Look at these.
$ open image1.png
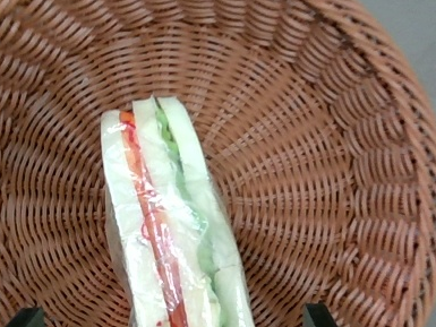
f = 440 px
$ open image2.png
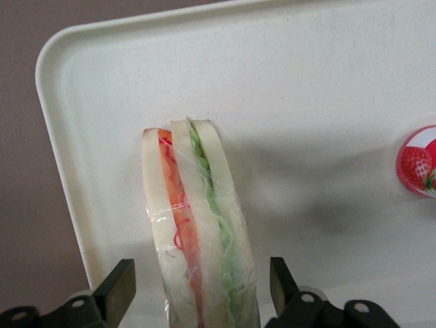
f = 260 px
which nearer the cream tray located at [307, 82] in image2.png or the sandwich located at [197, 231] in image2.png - The sandwich.
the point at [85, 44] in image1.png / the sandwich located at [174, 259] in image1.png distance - 148 mm.
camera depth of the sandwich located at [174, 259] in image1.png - 190 mm.
